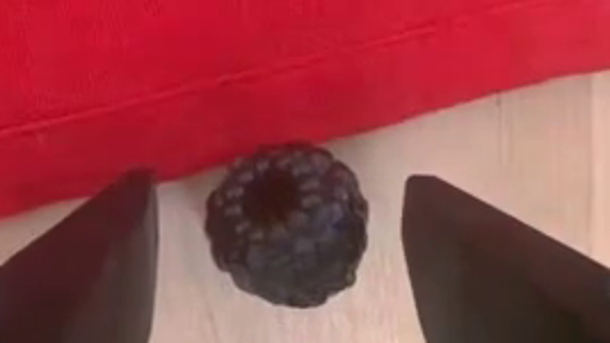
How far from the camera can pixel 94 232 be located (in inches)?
3.28

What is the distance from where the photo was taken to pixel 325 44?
110 mm

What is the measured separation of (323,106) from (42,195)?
44 mm

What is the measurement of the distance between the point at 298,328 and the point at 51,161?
5.1 cm

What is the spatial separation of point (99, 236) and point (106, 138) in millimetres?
26

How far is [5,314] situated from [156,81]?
0.05m

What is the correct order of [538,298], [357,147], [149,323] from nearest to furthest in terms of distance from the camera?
[538,298]
[149,323]
[357,147]

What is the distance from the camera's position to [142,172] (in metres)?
0.10

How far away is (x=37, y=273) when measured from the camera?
0.07 m

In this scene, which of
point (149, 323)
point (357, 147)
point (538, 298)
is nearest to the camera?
point (538, 298)

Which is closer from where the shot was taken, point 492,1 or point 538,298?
point 538,298

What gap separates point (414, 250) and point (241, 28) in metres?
0.04

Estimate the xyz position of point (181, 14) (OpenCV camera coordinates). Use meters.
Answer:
(-0.017, -0.022, 0.101)

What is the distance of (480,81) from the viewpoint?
0.397 ft

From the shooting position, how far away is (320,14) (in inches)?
4.24

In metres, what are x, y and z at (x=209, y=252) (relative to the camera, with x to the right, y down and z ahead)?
(-0.015, 0.012, 0.117)

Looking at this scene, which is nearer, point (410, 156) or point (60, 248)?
point (60, 248)

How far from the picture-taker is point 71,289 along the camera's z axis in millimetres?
70

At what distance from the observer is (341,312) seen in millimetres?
130

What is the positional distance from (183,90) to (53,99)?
1.8 cm

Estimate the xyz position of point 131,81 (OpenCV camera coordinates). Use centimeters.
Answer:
(-2.5, -1.3, 10.2)

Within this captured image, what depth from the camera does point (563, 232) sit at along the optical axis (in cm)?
14.0

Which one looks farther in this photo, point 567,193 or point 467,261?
point 567,193
